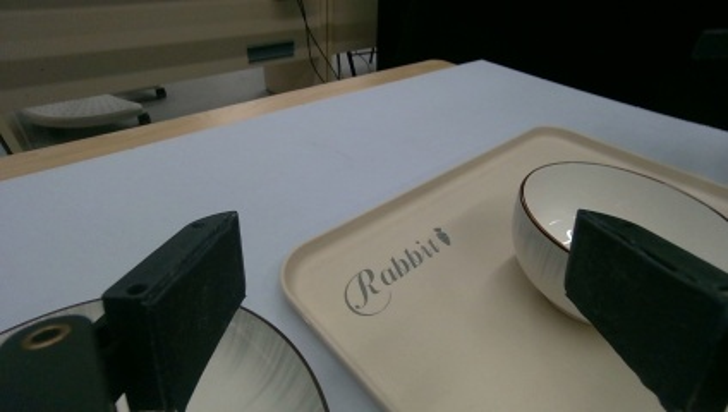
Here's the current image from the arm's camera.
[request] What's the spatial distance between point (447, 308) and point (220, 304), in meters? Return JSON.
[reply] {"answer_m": 0.172}
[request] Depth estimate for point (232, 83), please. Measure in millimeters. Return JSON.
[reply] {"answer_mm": 2090}
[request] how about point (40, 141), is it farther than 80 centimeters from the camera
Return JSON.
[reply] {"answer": true}
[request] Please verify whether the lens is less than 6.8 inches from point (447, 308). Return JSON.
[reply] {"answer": false}
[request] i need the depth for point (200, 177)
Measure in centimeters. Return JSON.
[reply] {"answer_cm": 32.7}
